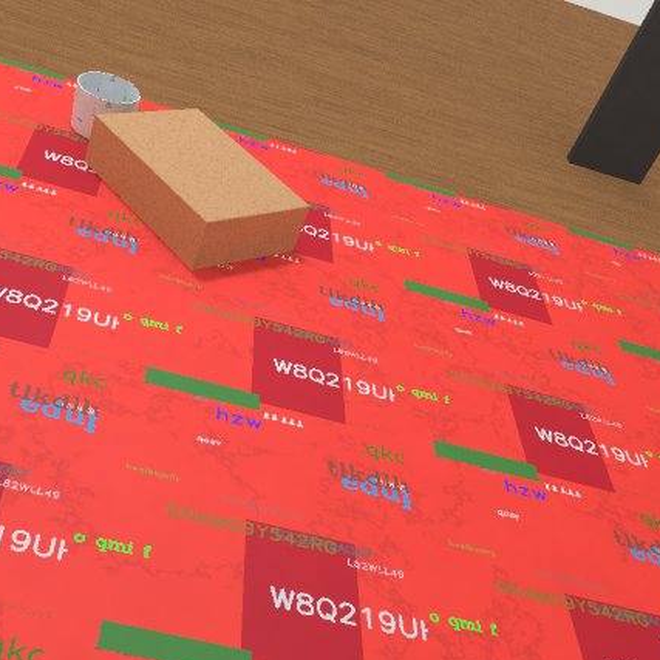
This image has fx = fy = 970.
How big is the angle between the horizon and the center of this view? 33°
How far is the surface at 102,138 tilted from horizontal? 90°
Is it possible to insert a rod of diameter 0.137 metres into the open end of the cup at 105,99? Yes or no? no
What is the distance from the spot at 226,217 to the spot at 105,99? 0.277 metres
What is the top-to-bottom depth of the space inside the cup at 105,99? 0.045 metres
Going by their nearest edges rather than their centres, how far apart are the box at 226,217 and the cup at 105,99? 0.025 metres
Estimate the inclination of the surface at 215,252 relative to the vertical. 0°
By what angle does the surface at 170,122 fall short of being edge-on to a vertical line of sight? 90°
